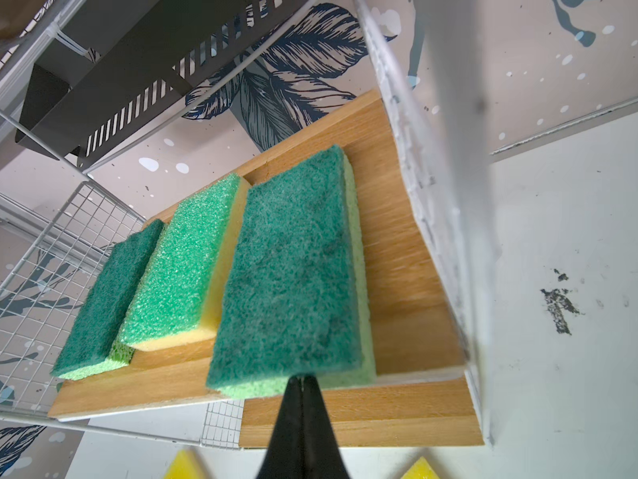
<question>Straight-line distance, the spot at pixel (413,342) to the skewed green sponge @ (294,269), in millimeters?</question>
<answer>~53 millimeters</answer>
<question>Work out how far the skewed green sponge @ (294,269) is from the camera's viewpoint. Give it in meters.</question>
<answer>~0.116 meters</answer>
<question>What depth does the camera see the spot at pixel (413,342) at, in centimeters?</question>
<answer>~10.0 centimeters</answer>
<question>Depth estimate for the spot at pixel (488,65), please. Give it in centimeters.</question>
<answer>~37.4 centimeters</answer>
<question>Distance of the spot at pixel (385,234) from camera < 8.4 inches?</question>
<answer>Yes</answer>
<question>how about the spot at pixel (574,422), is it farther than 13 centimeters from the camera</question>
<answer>Yes</answer>
